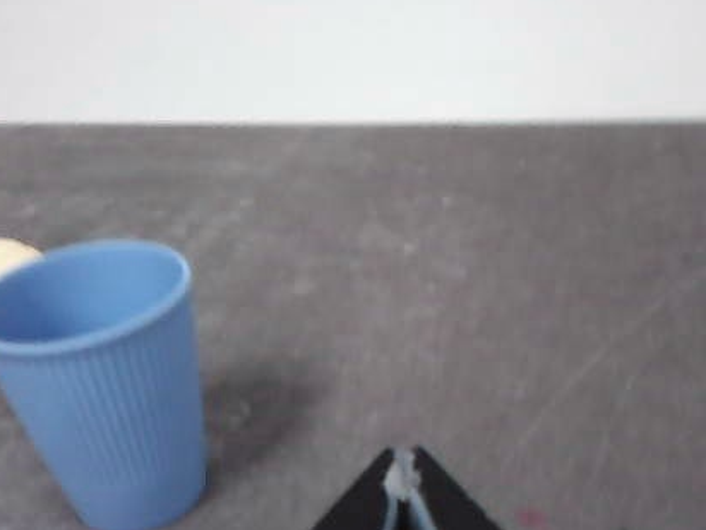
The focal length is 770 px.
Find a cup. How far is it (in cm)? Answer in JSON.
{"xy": [93, 383], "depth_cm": 27.5}
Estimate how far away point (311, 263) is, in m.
0.53
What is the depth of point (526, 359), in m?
0.42
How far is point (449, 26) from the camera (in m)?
0.69
